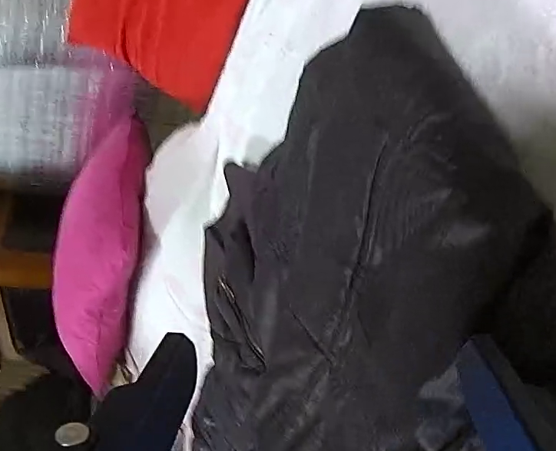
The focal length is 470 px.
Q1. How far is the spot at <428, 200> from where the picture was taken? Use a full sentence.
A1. The camera is separated from the spot at <428, 200> by 144 mm.

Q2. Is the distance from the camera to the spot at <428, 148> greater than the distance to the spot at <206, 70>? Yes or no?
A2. no

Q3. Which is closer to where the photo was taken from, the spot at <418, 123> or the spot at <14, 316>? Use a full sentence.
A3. Comparing the spot at <418, 123> and the spot at <14, 316>, the smaller distance from the camera belongs to the spot at <418, 123>.

